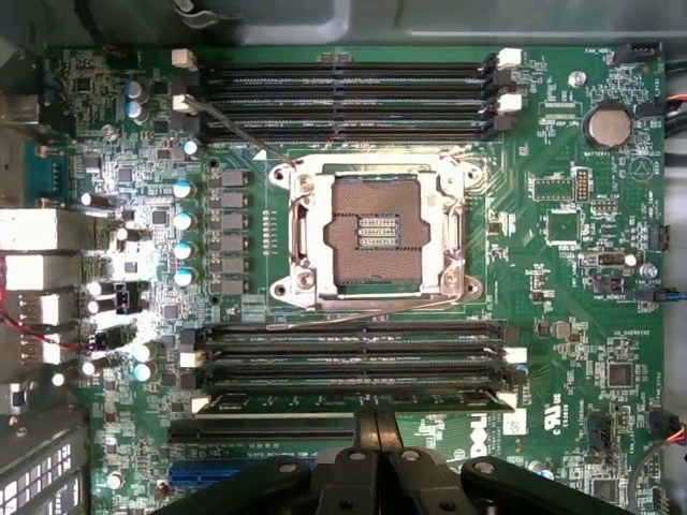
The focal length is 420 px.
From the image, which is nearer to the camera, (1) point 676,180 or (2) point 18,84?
(2) point 18,84

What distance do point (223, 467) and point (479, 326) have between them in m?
0.141

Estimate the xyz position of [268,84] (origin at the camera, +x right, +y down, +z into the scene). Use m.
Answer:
(-0.036, -0.086, 0.203)

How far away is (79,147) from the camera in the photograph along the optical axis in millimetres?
206

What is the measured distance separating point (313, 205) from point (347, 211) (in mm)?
16

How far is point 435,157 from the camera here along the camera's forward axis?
0.674ft

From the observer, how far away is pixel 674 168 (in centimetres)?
21.5

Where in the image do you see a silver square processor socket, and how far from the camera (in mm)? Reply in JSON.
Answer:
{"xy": [374, 231], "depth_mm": 206}

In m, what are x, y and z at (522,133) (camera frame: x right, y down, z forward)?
(0.089, -0.064, 0.208)

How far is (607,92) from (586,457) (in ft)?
0.598

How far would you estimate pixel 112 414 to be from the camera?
0.207m

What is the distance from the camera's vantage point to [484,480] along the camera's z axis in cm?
9.4

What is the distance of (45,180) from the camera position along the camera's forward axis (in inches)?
7.80

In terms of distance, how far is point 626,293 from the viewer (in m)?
0.209

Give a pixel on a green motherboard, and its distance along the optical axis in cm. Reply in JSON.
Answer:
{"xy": [557, 171], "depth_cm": 20.8}

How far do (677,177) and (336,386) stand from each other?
204mm

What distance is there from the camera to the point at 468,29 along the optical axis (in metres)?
0.196

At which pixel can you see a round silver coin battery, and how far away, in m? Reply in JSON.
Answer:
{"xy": [605, 127], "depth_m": 0.203}
